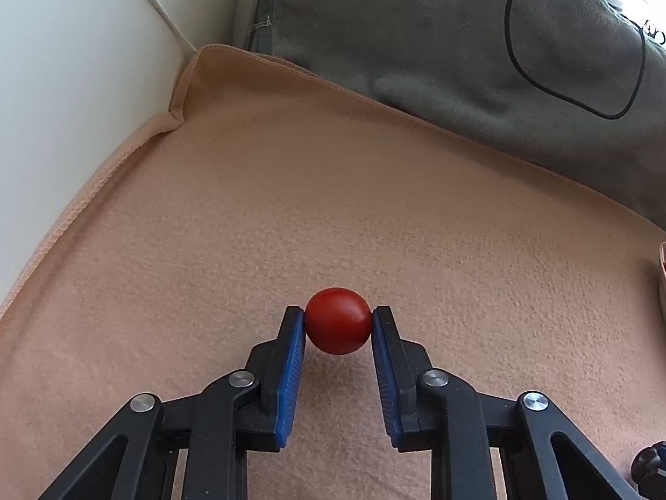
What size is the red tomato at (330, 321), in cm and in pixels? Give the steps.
Actual size ≈ 2.4 cm
Edge pixels: (305, 321), (372, 321)
Size in pixels = 372 − 305 = 67 px
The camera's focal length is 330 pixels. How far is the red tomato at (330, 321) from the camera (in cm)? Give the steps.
Distance = focal length × actual size ÷ size in pixels = 330 × 2.4 ÷ 67 = 11.8 cm
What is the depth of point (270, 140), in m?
0.217
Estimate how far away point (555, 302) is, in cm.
18.2
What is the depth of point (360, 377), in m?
0.128
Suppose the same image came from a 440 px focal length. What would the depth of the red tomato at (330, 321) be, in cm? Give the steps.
Distance = focal length × actual size ÷ size in pixels = 440 × 2.4 ÷ 67 = 15.8 cm
